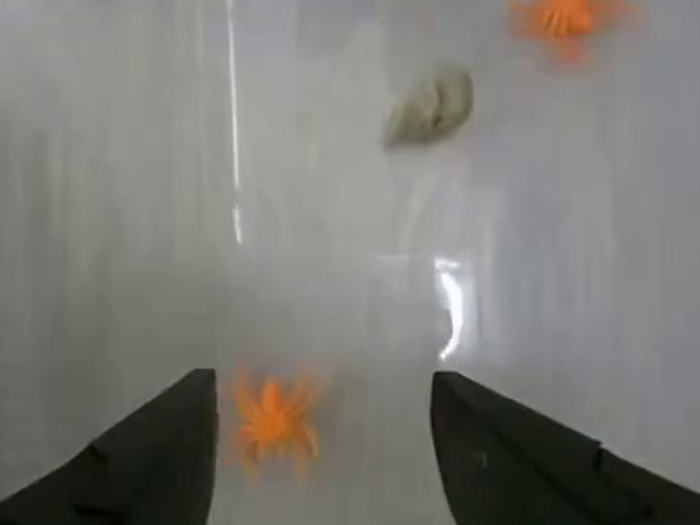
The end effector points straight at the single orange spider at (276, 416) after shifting one centimetre to the left and three centimetres down.
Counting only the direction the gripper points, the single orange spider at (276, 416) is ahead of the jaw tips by four centimetres.
